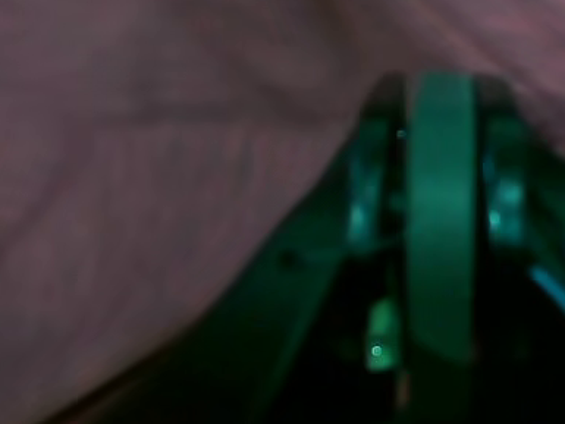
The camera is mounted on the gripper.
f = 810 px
Question: The spot at pixel [59, 388] is how far from the camera? A rough figure will do.
Answer: That's 171 mm.

Question: How far is the spot at pixel [273, 339] located from the spot at pixel [449, 100]? A rough figure will do.
Answer: Close to 41 mm.

Question: Please determine whether the spot at pixel [305, 123] is closer to the camera than the spot at pixel [273, 339]. (Y/N)
Answer: N

Question: Distance from the spot at pixel [354, 253] to the spot at pixel [60, 222]? A rough figure will do.
Answer: Straight line: 95 mm.

Question: how far the spot at pixel [59, 388] from the spot at pixel [305, 123]
A rough figure will do.
Answer: Roughly 72 mm in a straight line.

Question: How far is the spot at pixel [354, 253] from where the picture was taken? A rough figure will do.
Answer: It's 85 mm away.

Question: Need the closer of the spot at pixel [449, 100] and the spot at pixel [60, 222] to the camera.
Answer: the spot at pixel [449, 100]

Question: What's the range from the camera to the spot at pixel [404, 203]? A rough figure will do.
Answer: Close to 92 mm.

